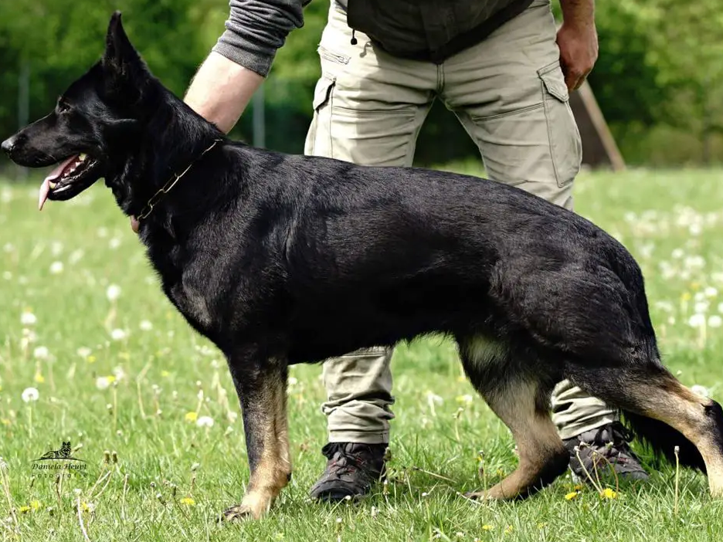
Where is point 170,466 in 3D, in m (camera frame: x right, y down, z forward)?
(-0.77, 0.79, 8.98)

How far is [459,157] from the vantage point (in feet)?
239

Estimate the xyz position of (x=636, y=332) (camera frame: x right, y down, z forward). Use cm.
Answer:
(95, 21, 766)

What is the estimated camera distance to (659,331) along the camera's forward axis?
1420cm

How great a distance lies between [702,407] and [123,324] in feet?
26.9

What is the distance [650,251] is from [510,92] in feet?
40.9

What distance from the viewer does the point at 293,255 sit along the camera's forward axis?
7.72 meters

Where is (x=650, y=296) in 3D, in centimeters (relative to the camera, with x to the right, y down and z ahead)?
(218, 20, 1675)

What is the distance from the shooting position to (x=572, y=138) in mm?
9133

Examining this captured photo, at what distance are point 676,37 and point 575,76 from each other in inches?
2800

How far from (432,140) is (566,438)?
63.7 metres

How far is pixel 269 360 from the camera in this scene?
7765 millimetres

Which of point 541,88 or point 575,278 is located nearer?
point 575,278

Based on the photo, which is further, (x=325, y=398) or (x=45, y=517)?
(x=325, y=398)

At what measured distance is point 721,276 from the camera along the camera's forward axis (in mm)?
16713

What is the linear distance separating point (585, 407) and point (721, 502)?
1890 millimetres

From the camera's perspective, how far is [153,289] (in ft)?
59.8

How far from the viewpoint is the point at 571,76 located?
31.6 ft

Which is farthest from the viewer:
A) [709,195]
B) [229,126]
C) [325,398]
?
[709,195]

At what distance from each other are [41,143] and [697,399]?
8.10 feet

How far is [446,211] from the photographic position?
7576 mm

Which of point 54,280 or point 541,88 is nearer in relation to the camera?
point 541,88

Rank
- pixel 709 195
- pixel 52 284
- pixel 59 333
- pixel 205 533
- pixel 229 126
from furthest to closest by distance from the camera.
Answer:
pixel 709 195 > pixel 52 284 > pixel 59 333 > pixel 229 126 > pixel 205 533
